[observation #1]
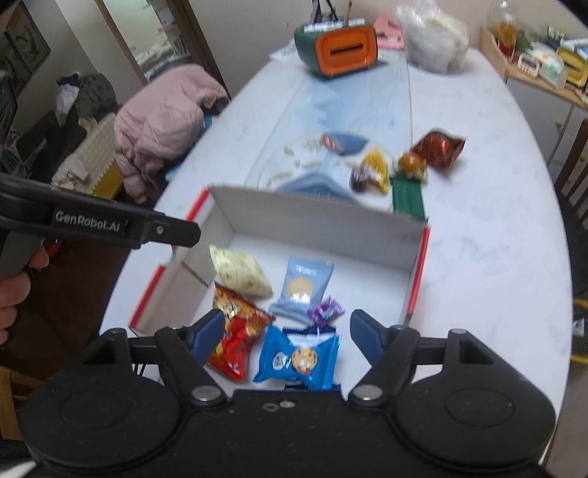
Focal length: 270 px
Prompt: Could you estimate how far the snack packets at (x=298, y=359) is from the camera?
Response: 266 millimeters.

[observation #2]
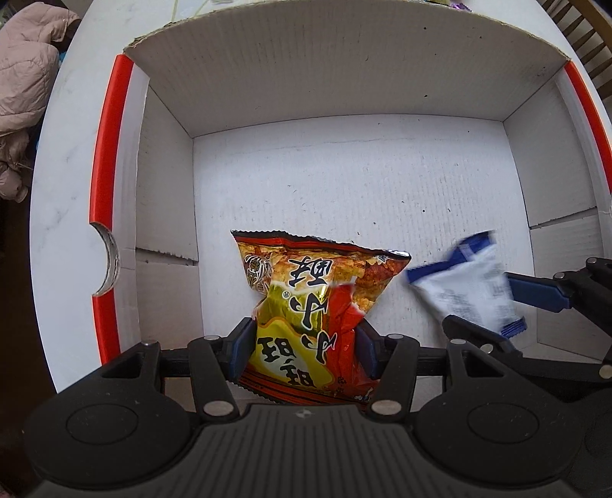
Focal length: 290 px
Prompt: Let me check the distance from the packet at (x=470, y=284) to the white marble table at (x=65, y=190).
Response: 360 millimeters.

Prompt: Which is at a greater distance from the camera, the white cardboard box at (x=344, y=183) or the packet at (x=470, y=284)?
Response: The white cardboard box.

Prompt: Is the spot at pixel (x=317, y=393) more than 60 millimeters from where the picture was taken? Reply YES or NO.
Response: YES.

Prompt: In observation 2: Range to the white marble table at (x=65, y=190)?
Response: 207 millimeters.

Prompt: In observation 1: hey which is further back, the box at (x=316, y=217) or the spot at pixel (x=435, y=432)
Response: The box at (x=316, y=217).

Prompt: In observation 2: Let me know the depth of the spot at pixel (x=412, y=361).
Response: 82 millimeters.

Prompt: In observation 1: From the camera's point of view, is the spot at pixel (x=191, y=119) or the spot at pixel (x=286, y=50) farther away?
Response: The spot at pixel (x=191, y=119).

